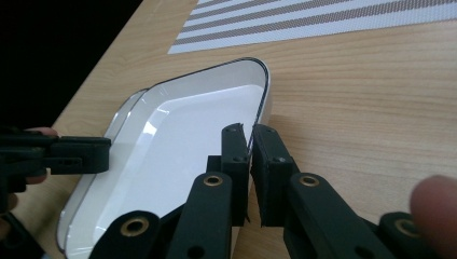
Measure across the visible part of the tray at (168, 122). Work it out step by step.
Real span ≈ 19.1 cm
Edge pixels: (57, 235), (261, 61)
Span in the image = √((261 − 57)² + (235 − 61)²) = 268 px
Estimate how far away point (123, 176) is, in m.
0.196
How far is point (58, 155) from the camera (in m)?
0.176
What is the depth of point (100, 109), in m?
0.314
